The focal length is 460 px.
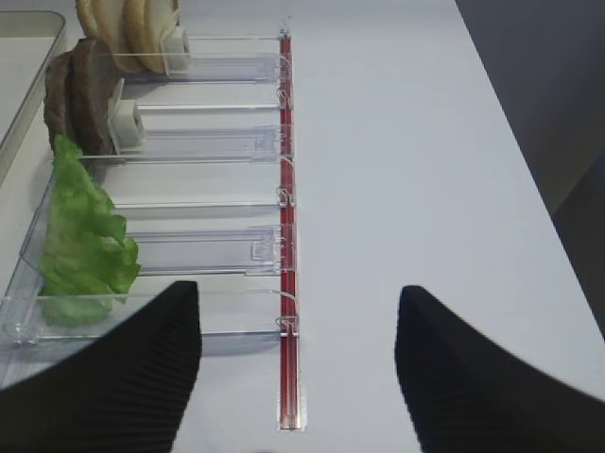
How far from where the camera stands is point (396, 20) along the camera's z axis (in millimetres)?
529

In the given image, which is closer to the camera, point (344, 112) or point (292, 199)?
point (292, 199)

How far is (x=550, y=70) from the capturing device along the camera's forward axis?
0.702m

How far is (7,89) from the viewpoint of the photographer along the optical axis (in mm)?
441

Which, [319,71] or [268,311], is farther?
[319,71]

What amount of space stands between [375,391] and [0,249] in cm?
28.0

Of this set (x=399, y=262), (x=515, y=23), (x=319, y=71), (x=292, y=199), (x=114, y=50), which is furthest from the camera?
(x=515, y=23)

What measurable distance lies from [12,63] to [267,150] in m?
0.284

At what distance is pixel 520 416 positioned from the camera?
0.062 meters

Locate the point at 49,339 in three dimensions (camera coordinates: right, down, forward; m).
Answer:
(-0.162, 0.081, 0.296)

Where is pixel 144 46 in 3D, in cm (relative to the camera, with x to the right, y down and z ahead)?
(-14.2, -14.6, 40.9)

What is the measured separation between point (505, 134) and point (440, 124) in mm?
57

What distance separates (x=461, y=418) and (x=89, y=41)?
1.152 feet

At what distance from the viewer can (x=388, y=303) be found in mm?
315

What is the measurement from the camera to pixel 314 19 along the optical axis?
0.527 meters

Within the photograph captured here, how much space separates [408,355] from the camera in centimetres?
11.0

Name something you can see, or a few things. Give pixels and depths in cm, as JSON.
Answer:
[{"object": "red strip", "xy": [286, 236], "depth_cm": 34.7}]

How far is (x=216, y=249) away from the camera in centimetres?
33.9
